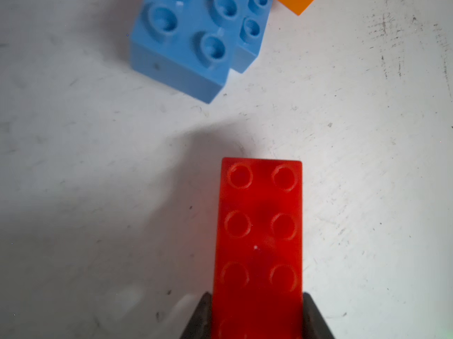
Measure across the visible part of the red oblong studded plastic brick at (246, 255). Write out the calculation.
True size: about 3.0 cm
Edge pixels: (215, 254), (301, 258)
Size in the image = sqrt((301 - 215)^2 + (258 - 254)^2) = 86 px
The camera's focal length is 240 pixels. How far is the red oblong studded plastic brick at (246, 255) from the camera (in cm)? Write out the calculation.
Distance from the camera = focal length * true size / size in the image = 240 * 3.0 / 86 = 8.4 cm
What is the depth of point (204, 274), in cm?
11.3
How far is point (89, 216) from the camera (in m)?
0.09
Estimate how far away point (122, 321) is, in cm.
9.7
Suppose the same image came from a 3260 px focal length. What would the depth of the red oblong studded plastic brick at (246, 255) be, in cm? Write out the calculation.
Distance from the camera = focal length * true size / size in the image = 3260 * 3.0 / 86 = 113.7 cm
